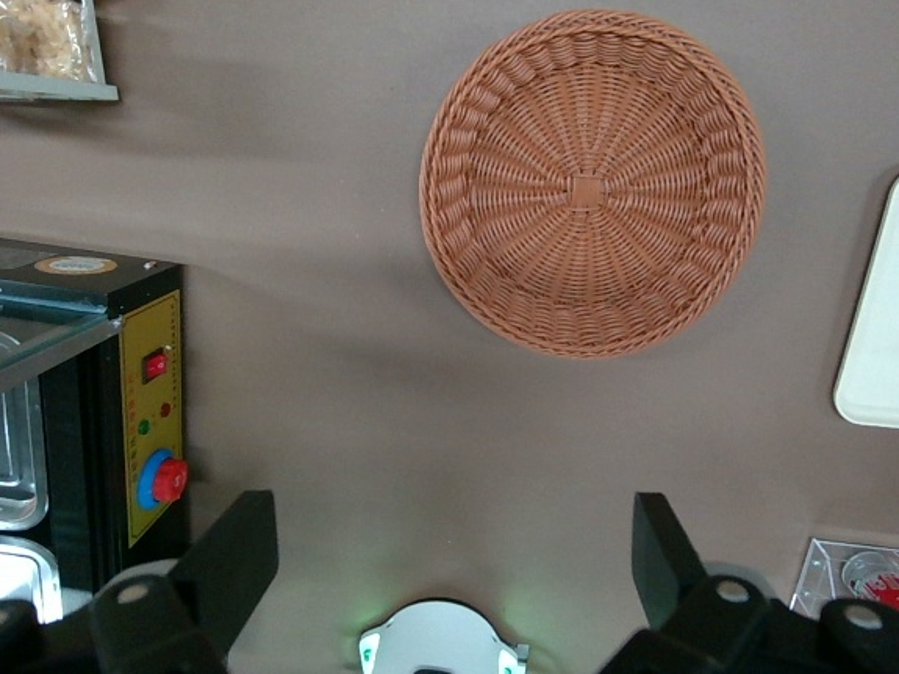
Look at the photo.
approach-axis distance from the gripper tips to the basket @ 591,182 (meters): 0.410
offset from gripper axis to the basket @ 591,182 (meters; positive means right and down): 0.094, -0.099
